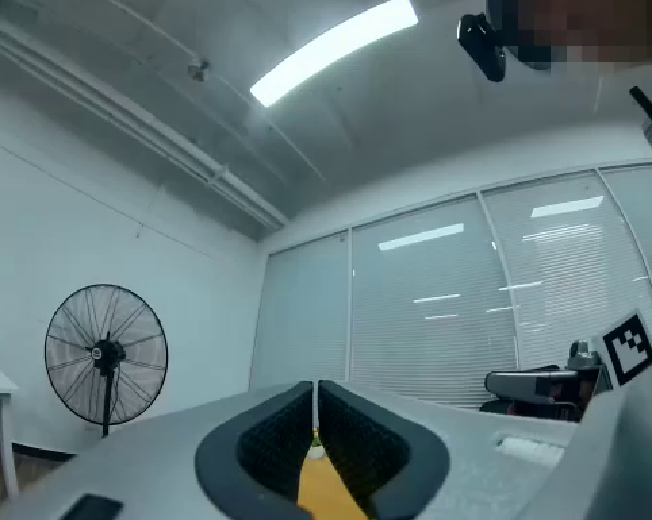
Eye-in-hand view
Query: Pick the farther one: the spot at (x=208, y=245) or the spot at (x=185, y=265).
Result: spot at (x=208, y=245)
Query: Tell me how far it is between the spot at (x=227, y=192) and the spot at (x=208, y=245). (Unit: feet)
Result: 2.1
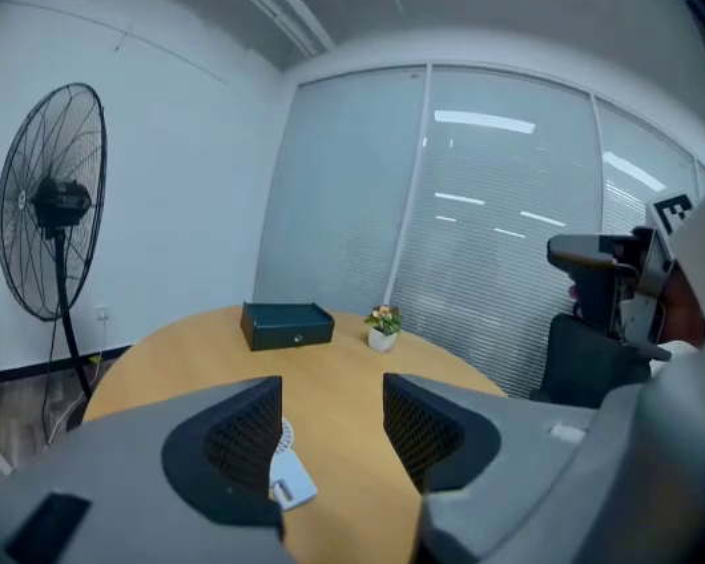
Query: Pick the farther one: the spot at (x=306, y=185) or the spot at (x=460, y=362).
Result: spot at (x=306, y=185)
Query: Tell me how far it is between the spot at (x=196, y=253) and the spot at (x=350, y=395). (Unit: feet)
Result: 4.8
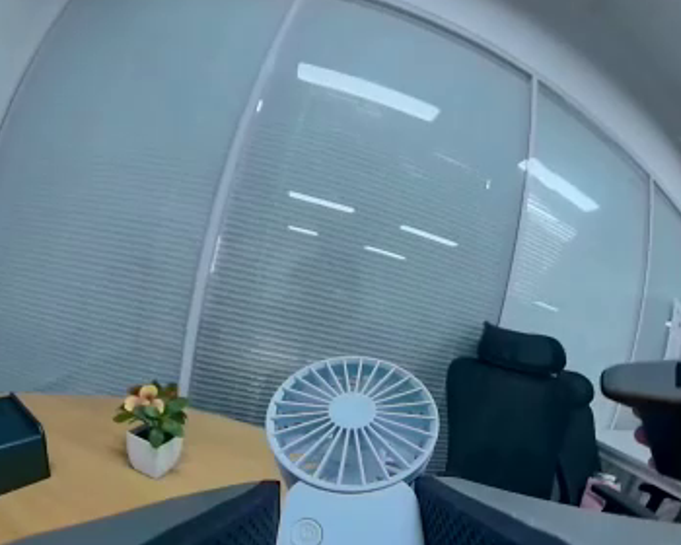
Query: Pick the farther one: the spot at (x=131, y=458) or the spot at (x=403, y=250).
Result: spot at (x=403, y=250)
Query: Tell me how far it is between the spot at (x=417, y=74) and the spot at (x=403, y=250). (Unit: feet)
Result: 2.4
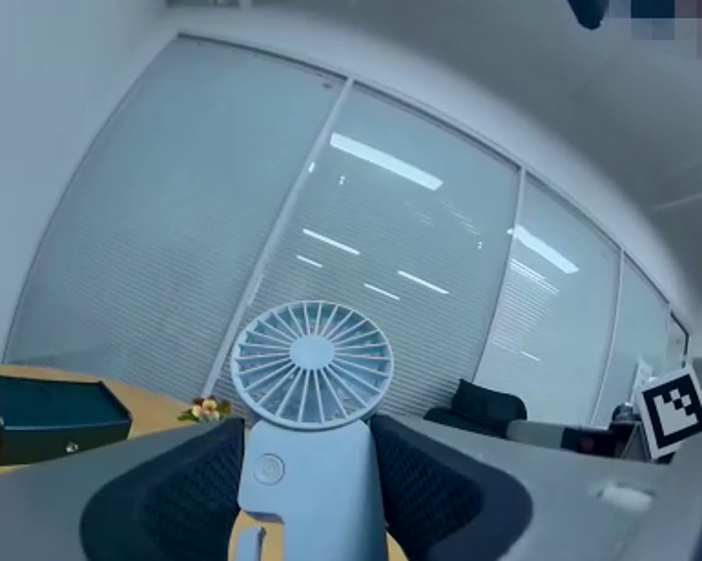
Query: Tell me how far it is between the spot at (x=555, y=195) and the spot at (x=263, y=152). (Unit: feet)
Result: 5.7
